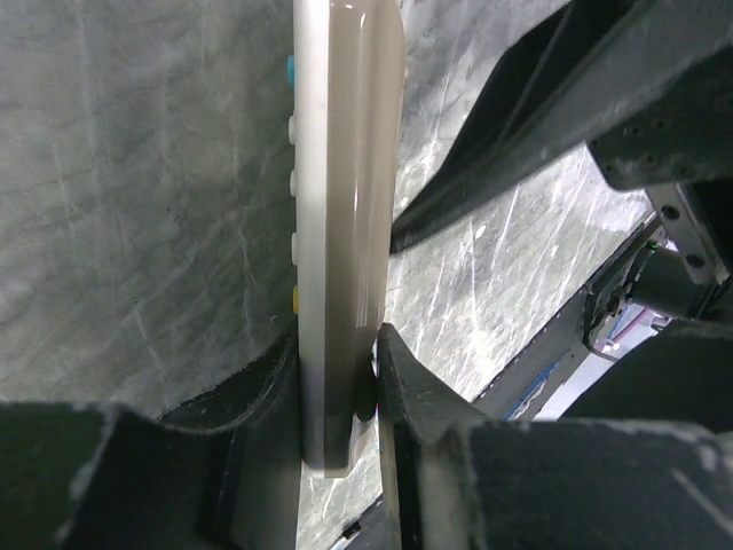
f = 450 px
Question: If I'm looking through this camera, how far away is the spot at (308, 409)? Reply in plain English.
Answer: 11.3 cm.

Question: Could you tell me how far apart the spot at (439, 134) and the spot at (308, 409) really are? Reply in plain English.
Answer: The distance is about 11.3 cm.

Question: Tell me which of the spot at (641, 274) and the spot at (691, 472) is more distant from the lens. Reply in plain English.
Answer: It's the spot at (641, 274).

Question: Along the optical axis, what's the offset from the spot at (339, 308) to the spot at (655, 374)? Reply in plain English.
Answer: 4.0 cm.

